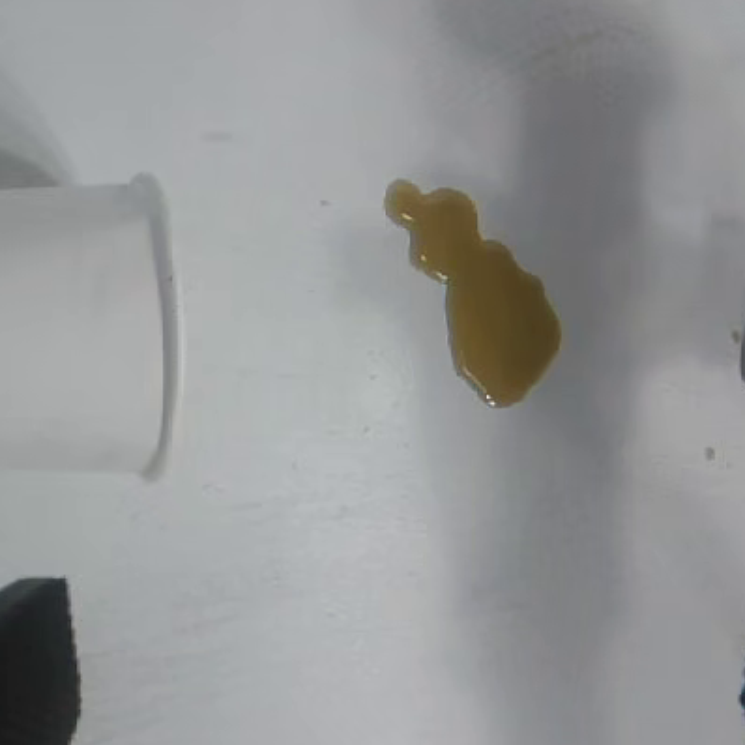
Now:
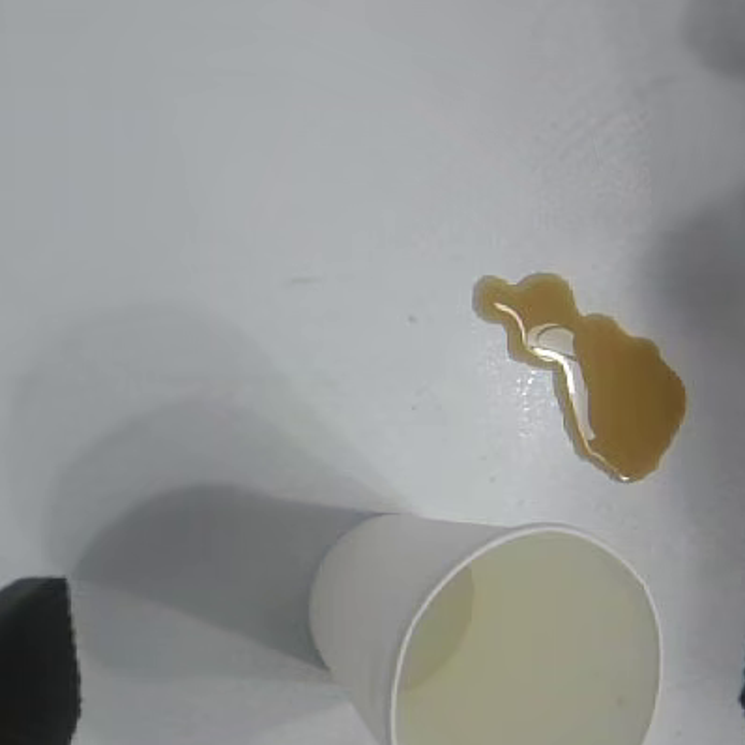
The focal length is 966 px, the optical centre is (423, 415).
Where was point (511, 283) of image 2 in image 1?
[423, 193]
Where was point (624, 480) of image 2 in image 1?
[491, 404]
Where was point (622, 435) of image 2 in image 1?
[498, 361]
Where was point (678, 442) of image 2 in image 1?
[546, 380]
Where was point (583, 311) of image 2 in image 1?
[483, 236]
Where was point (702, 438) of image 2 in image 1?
[567, 381]
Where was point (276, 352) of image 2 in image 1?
[187, 204]
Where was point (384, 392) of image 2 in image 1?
[286, 269]
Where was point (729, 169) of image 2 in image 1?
[632, 137]
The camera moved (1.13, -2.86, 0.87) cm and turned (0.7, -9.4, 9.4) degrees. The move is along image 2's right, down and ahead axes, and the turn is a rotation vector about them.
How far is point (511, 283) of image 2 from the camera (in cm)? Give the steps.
Match in image 1: (423, 193)
Lens distortion: small
Without the rotation = (423, 193) rotated by (-0.7, 9.4, -9.4) degrees = (546, 193)
Parallax in y = 193 − 283 = -90 px
Pixels from centre = 193 − 415 = -222 px
Depth = (focal length × move down − pixels from centre × move ahead) / parallax = (966 × (-2.86) − (-222) × 0.87) / (-90) = (-2762.76 − (-193.14)) / (-90) = -2569.62 / (-90) = 28.6 cm
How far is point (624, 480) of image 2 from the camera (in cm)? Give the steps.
Match in image 1: (491, 404)
Lens distortion: small
Without the rotation = (491, 404) rotated by (-0.7, 9.4, -9.4) degrees = (651, 391)
Parallax in y = 391 − 480 = -89 px
Pixels from centre = 391 − 415 = -24 px
Depth = (focal length × move down − pixels from centre × move ahead) / parallax = (966 × (-2.86) − (-24) × 0.87) / (-89) = (-2762.76 − (-20.88)) / (-89) = -2741.88 / (-89) = 30.8 cm
